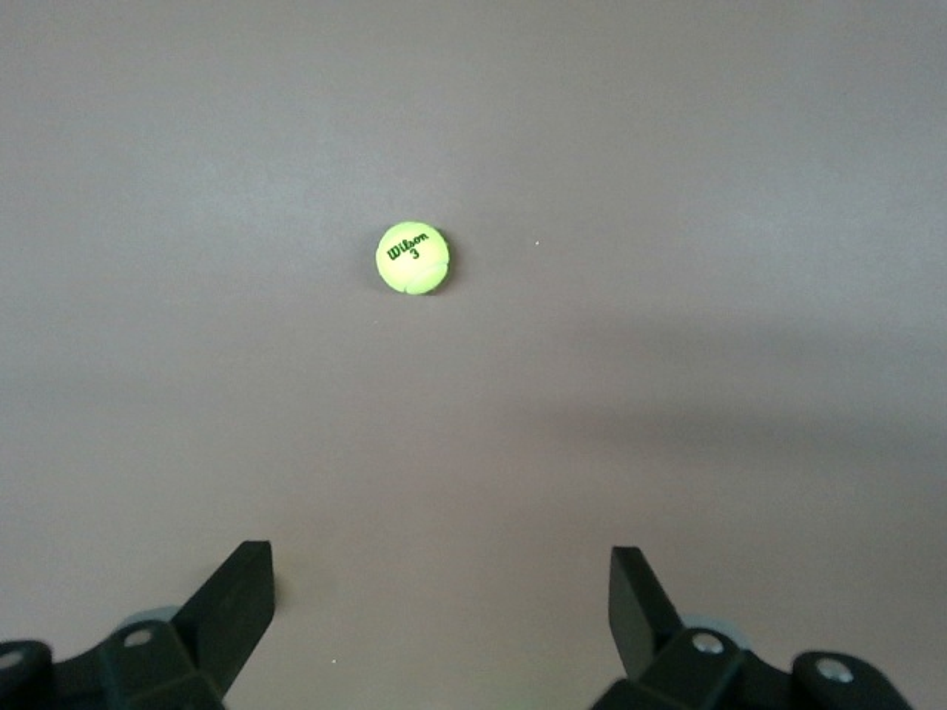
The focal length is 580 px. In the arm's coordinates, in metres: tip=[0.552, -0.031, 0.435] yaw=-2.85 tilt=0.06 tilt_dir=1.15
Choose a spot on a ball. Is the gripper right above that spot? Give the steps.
Ball: pixel (412, 258)
Going straight down, the gripper lands at: (485, 364)
Gap right in the picture ≈ -0.063 m
Gap up in the picture ≈ 0.109 m
Picture right, in the arm's axes = (cos(yaw), sin(yaw)) = (cos(-2.85), sin(-2.85)) = (-0.958, -0.287)
Picture up, in the arm's axes = (-sin(yaw), cos(yaw)) = (0.287, -0.958)
Move = gap right × picture right + gap up × picture up = -0.063 × (-0.958, -0.287) + 0.109 × (0.287, -0.958) = (0.092, -0.086) m
Goal = tip + move = (0.552, -0.031) + (0.092, -0.086) = (0.644, -0.117) m
Length of the move = √(0.092² + (-0.086)²) = 0.126 m
Lined up (within 0.02 m)? 0.126 ≥ 0.02, so no
